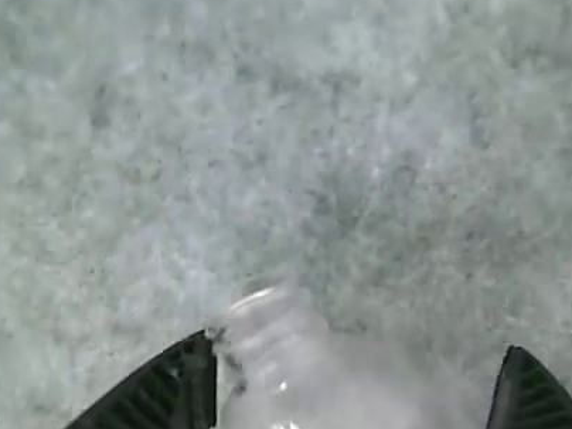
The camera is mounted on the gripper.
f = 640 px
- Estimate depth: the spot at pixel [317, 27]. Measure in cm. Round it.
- about 12 cm
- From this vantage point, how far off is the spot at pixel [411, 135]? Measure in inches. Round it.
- about 5 in
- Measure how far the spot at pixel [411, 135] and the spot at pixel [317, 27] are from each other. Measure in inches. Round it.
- about 1 in
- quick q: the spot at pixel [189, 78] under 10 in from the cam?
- yes
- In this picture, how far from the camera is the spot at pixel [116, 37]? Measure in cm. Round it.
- about 12 cm
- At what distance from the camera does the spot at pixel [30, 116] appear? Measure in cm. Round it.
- about 12 cm
